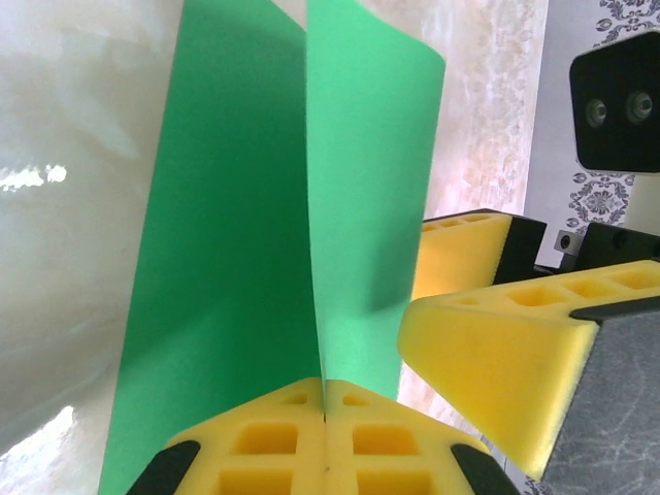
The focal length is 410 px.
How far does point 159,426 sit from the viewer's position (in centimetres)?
10.6

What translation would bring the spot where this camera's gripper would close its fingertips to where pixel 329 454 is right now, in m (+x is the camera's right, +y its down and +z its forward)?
(0.000, -0.004, -0.034)

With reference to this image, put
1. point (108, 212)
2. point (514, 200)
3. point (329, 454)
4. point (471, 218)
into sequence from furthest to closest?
point (514, 200)
point (471, 218)
point (108, 212)
point (329, 454)

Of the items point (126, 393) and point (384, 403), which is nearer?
point (384, 403)

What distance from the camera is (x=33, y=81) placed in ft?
0.238

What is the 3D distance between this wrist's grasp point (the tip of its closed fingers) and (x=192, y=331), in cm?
4.2

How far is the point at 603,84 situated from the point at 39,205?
0.526ft

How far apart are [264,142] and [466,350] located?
0.083m

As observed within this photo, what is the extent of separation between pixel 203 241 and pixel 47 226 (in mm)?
38

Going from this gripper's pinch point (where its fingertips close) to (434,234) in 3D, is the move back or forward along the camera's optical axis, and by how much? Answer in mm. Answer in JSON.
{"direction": "forward", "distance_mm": 50}

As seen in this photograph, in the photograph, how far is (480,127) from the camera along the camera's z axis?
283mm

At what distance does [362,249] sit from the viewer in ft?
0.289

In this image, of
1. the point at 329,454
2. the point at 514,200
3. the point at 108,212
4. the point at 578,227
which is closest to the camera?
the point at 329,454

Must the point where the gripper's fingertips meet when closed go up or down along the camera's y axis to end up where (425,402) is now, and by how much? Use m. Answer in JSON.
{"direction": "down", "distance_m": 0.072}

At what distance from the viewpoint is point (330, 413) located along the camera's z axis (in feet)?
0.239

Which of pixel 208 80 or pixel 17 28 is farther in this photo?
pixel 208 80

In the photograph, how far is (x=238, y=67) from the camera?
0.109m

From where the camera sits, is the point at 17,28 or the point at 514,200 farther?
the point at 514,200

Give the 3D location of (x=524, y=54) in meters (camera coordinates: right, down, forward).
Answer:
(0.177, -0.174, 0.354)

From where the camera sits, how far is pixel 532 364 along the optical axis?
0.060 meters

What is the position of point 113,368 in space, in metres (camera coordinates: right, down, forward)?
(-0.049, 0.027, 0.094)

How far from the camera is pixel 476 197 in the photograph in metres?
0.303

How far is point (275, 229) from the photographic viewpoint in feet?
0.427

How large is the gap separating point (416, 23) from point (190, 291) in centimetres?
15.9

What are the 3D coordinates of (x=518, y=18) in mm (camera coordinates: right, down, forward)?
(156, -186, 321)

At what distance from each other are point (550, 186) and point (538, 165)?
31mm

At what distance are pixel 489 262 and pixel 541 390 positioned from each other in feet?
0.317
